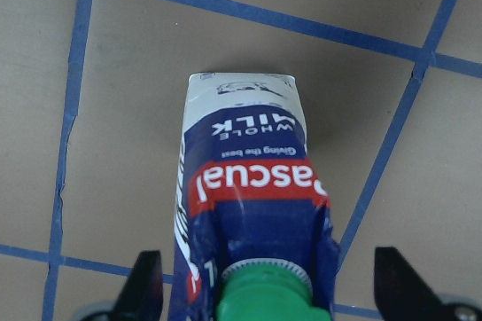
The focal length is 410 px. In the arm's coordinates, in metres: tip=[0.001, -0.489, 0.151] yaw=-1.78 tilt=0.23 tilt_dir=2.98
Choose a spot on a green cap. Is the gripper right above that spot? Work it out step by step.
Green cap: at (264, 295)
Where the gripper would land: (250, 127)
Gap right in the image ≈ -0.005 m (measured parallel to the ground, though from here the point appears right of the landing spot)
Gap up in the image ≈ 0.016 m (measured parallel to the ground, though from here the point appears below the landing spot)
Image right, in the arm's axes = (cos(yaw), sin(yaw)) = (cos(-1.78), sin(-1.78)) = (-0.208, -0.978)
Image up, in the arm's axes = (-sin(yaw), cos(yaw)) = (0.978, -0.208)
Move = gap right × image right + gap up × image up = -0.005 × (-0.208, -0.978) + 0.016 × (0.978, -0.208) = (0.017, 0.002) m
Goal = tip + move = (0.001, -0.489) + (0.017, 0.002) = (0.018, -0.487) m
Length of the move = √(0.017² + 0.002²) = 0.017 m
Lined up (within 0.02 m)? 0.017 < 0.02, so yes
